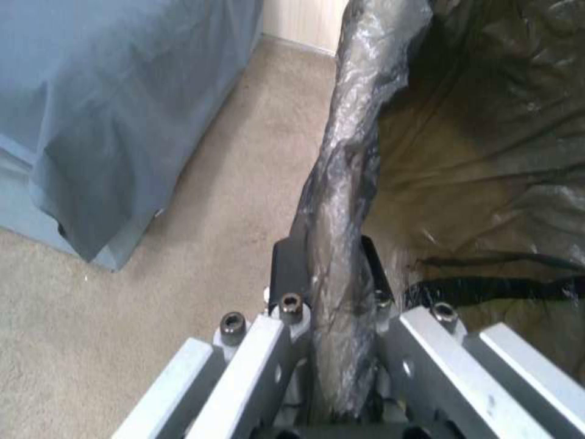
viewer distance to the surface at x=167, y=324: 468 millimeters
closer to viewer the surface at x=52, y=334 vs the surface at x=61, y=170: the surface at x=61, y=170
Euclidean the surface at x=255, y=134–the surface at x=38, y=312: 480 millimeters
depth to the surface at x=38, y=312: 447 millimeters
